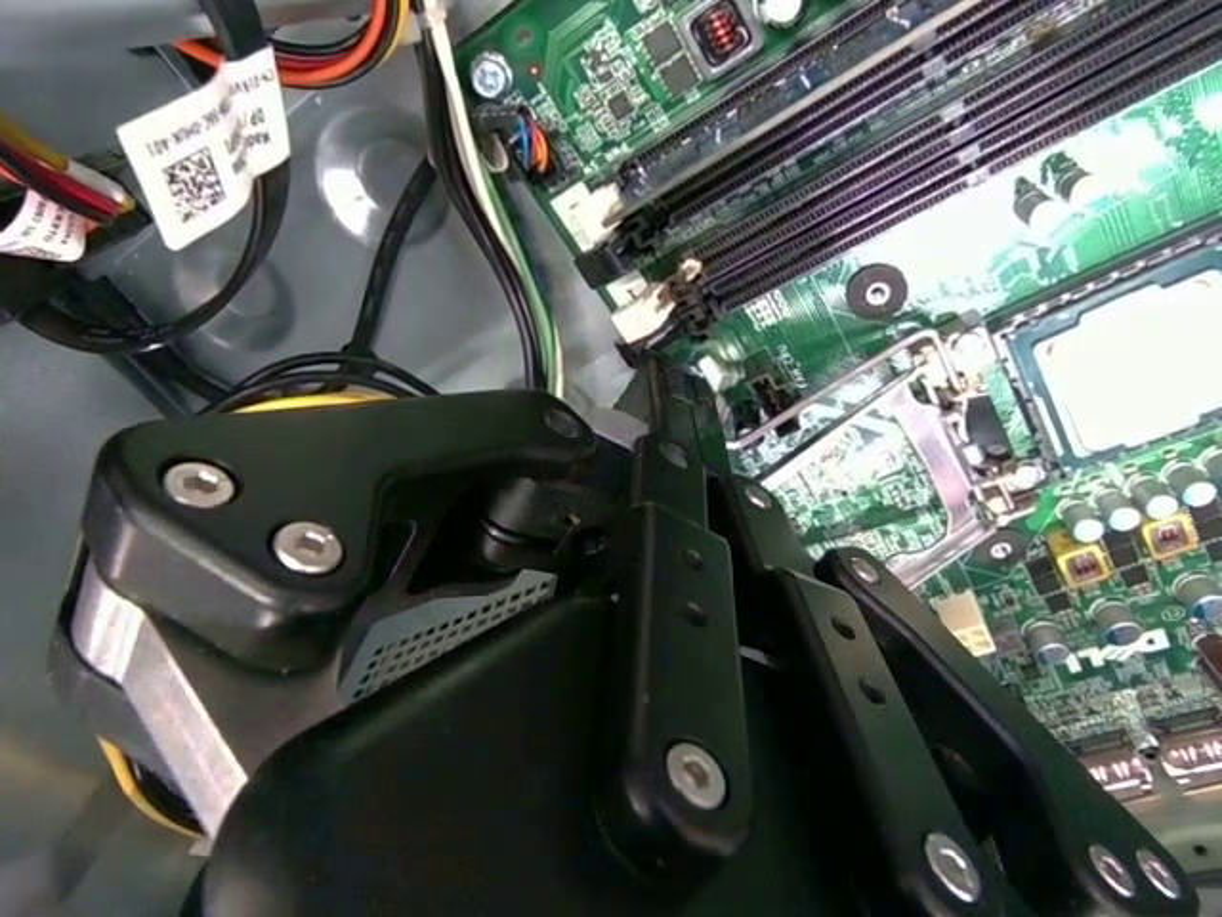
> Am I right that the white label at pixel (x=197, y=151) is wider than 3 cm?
no
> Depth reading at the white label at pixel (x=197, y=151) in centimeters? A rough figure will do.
8 cm
